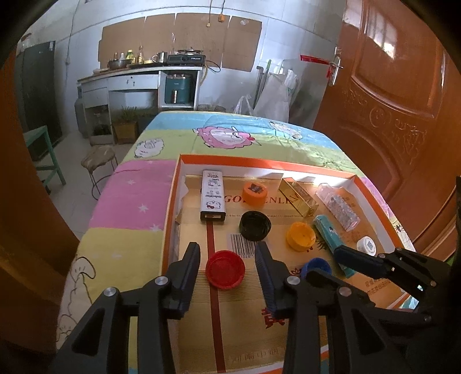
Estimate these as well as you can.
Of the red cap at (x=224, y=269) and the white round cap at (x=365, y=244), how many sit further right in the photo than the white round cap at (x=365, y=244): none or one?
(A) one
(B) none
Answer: (B)
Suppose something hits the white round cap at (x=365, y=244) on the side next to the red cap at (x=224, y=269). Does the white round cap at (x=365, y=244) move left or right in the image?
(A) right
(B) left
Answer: (A)
